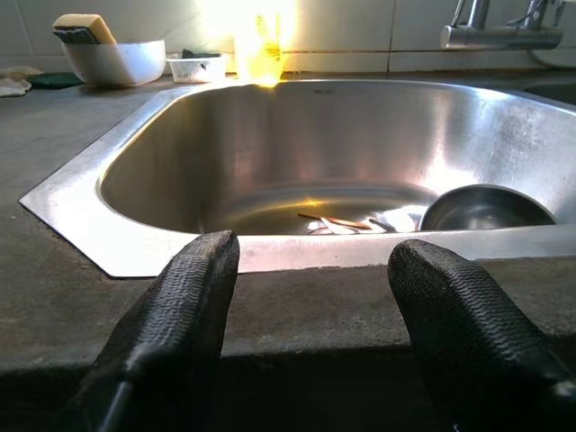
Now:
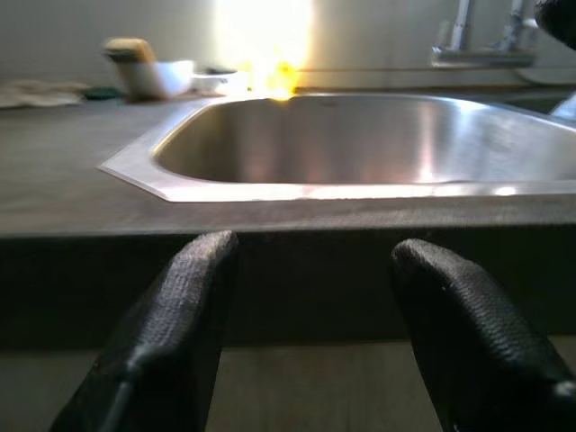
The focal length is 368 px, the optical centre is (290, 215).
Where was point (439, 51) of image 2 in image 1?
[452, 30]
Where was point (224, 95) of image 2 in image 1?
[203, 82]
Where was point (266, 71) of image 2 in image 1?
[251, 53]
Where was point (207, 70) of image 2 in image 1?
[182, 52]
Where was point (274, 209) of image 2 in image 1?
[273, 295]
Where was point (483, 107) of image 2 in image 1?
[504, 97]
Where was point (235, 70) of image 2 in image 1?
[215, 52]
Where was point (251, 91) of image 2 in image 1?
[234, 77]
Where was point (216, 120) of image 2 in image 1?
[191, 114]
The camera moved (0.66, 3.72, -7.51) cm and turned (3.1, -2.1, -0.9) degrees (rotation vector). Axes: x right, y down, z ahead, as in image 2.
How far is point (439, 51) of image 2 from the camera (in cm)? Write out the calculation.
In image 1: (452, 30)
Lens distortion: small
Without the rotation = (452, 30) rotated by (-3.1, 2.1, 0.9) degrees = (467, 54)
Disparity in x = 467 - 439 = 28 px
Pixels from centre = 467 - 290 = 177 px
Depth = (focal length * move right - pixels from centre * move ahead) / disparity = (368 * 0.66 - 177 * (-7.51)) / 28 = (242.88 - (-1329.27)) / 28 = 1572.15 / 28 = 56.1 cm
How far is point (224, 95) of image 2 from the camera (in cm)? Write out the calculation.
In image 1: (203, 82)
Lens distortion: small
Without the rotation = (203, 82) rotated by (-3.1, 2.1, 0.9) degrees = (220, 104)
Disparity in y = 104 - 95 = 9 px, too small to triangulate
Depth by eye ≈ 61.8 cm
